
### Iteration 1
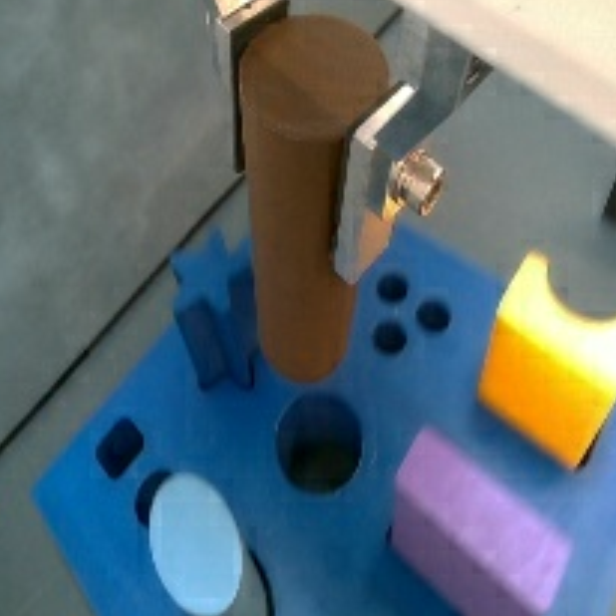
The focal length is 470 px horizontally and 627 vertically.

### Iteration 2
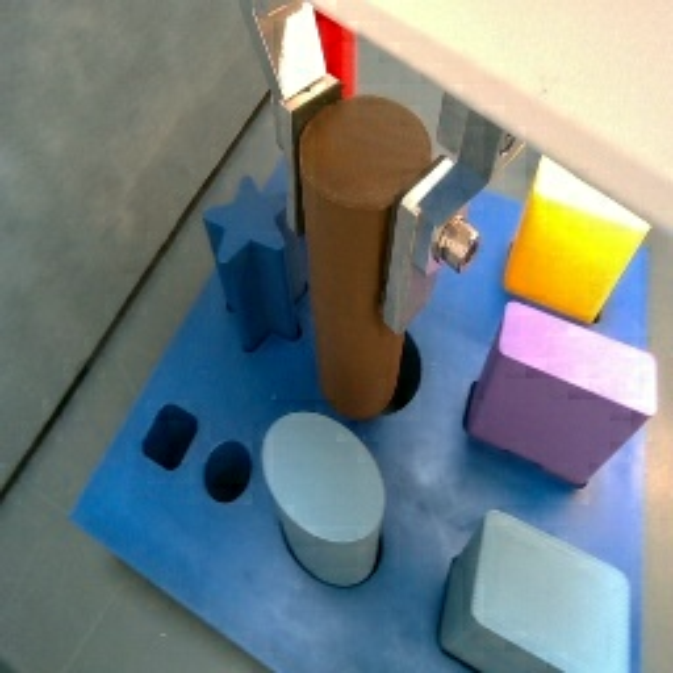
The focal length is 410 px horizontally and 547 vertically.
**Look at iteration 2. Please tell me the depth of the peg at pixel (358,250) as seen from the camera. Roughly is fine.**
About 12cm.

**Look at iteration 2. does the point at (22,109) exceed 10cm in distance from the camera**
Yep.

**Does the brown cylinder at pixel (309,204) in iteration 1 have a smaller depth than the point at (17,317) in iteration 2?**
Yep.

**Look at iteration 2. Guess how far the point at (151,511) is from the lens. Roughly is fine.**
About 18cm.

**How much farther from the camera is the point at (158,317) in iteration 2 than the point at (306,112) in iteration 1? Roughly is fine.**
18cm.

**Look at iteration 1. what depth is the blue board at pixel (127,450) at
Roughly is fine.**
About 26cm.

